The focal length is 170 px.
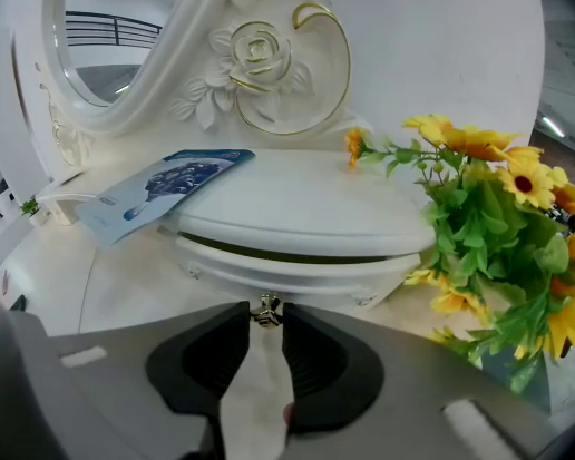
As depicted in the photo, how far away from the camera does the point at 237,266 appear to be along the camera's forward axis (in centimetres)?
9.8

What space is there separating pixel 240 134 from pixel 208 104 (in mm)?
52

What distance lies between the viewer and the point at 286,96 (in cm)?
13.4

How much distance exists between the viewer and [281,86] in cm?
12.6

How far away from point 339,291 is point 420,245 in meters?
0.055

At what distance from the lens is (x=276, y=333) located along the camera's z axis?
131 millimetres

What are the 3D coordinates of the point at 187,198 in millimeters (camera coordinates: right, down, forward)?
(-64, -20, 95)

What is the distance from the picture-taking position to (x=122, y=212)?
0.081 meters

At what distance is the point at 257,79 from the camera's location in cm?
11.6

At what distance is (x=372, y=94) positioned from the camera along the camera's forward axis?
0.132 metres

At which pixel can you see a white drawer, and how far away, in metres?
[294, 271], 0.096 metres

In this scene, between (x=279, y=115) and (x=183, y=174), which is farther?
(x=279, y=115)

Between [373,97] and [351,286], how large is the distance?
176 millimetres

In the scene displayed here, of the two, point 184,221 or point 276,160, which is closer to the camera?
point 184,221

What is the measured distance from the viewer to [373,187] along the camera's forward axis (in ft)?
0.374

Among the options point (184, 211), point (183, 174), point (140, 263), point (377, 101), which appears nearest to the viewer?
point (184, 211)

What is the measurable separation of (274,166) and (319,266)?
0.296 feet

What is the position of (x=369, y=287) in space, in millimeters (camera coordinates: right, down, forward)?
(54, 38, 105)
